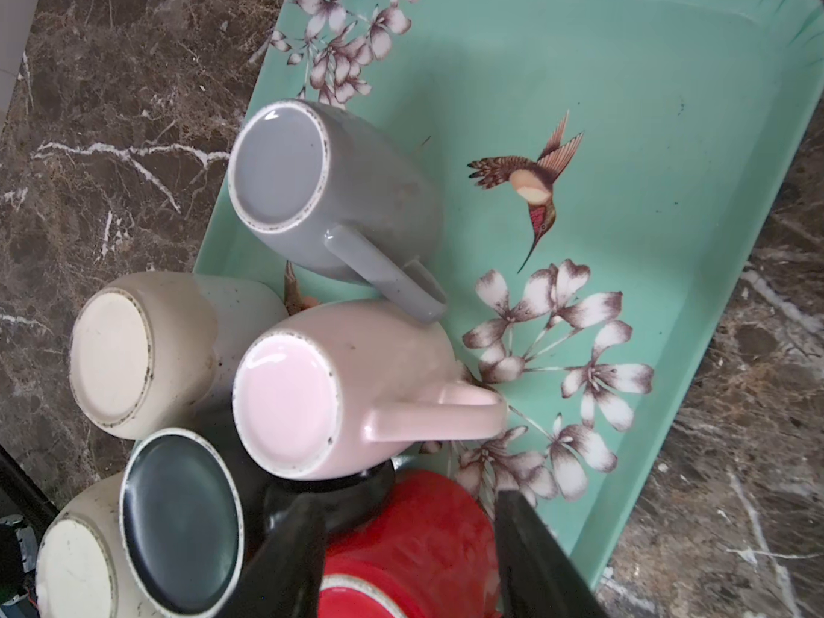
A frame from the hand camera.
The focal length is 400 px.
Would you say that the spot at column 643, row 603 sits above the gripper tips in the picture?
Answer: No.
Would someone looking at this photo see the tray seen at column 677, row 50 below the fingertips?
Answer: No.
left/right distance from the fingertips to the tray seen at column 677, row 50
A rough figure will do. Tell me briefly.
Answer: 135mm right.
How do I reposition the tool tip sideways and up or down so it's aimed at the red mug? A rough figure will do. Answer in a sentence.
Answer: 1mm left and 80mm down should do it.
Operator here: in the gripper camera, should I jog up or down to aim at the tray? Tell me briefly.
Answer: Up, in the image.
